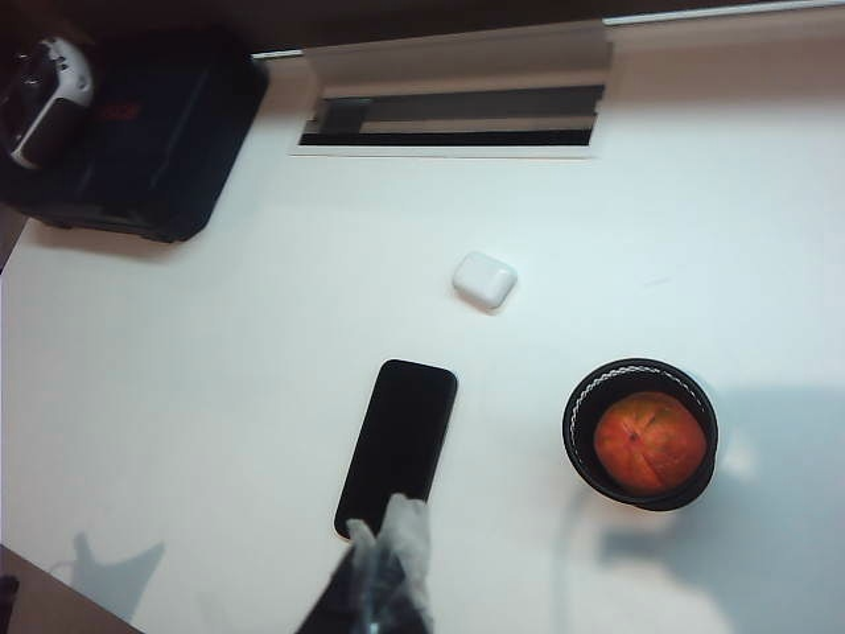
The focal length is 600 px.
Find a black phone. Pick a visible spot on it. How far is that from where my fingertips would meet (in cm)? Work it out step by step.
Where the fingertips would meet: at (373, 548), depth ≈ 9.6 cm
Black phone: at (403, 429), depth ≈ 54.1 cm
Ahead = object depth - fingertip depth = 54.1 - 9.6 = 44.5 cm
Right of the fingertips ≈ -1.5 cm
Down from the fingertips ≈ 6.6 cm
Total distance = √(ahead² + right² + down²) = √(44.5² + (-1.5)² + 6.6²) = 45.0 cm
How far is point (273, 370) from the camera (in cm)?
64.5
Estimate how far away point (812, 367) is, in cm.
43.2
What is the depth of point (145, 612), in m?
0.603
